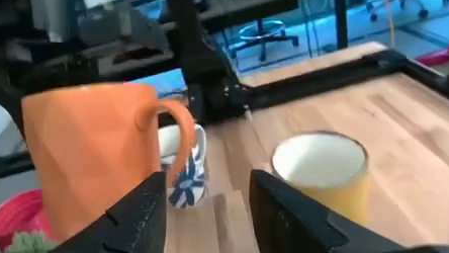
Which direction, left or right, must x grow across the image so that the white mug near (188, 189) gets a larger x than the orange mug near (89, 122)?

Right

Suppose someone exchanges the positions of the orange mug near (89, 122) and the handle near (173, 106); where would the orange mug near (89, 122) sit relative to the handle near (173, 106) in the photo, left or right?

Right

Does the white mug near (188, 189) fail to be nearer the lens than the handle near (173, 106)?

Yes

Relative to the white mug near (188, 189), does the orange mug near (89, 122) belong to the background or the foreground of the shot?

The foreground

